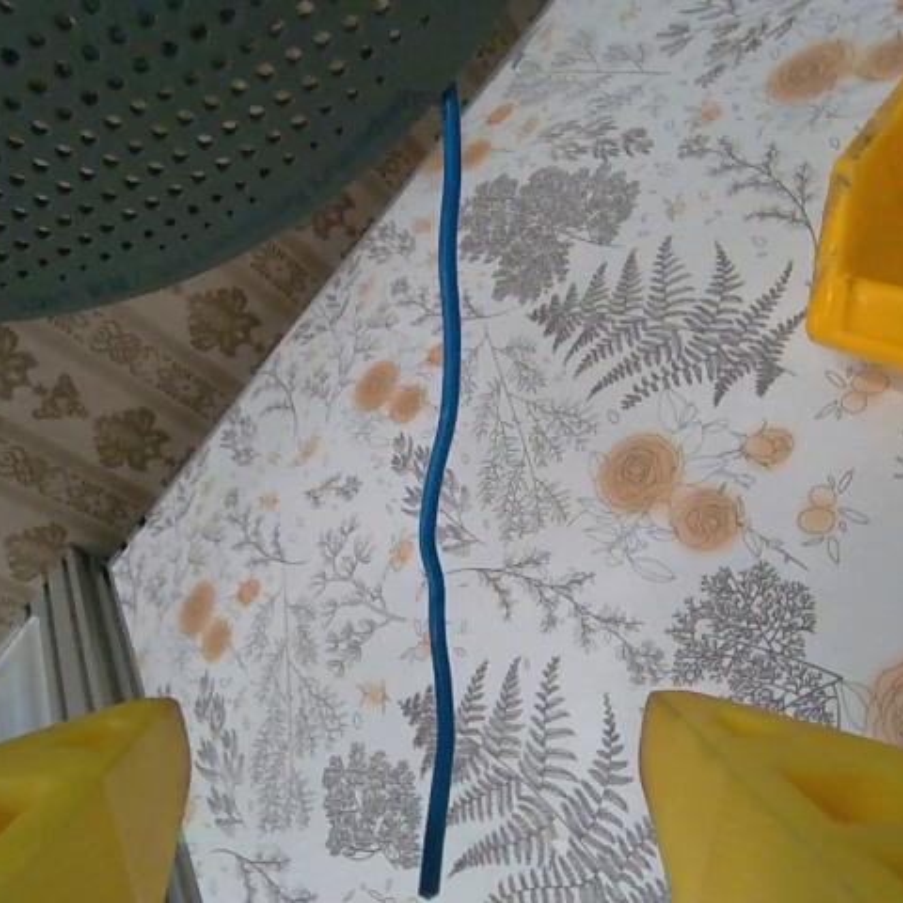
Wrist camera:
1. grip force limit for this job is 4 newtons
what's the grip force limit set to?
the grip force limit is 4 newtons.
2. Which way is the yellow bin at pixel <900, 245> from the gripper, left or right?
right
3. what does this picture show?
a blue cord-like strip lies across a white surface with a floral and fern print, between two yellow gripper fingers.
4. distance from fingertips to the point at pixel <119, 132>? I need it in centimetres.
9.1 centimetres
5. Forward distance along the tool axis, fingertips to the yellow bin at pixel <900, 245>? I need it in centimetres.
20.8 centimetres
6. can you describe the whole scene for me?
a long, slightly wavy blue strip lies on a white surface printed with grey ferns and orange flowers. a dark green perforated object fills the upper left, with brown patterned material behind it, and part of a yellow plastic container shows at the right edge. two yellow gripper fingers poke in from the bottom corners.
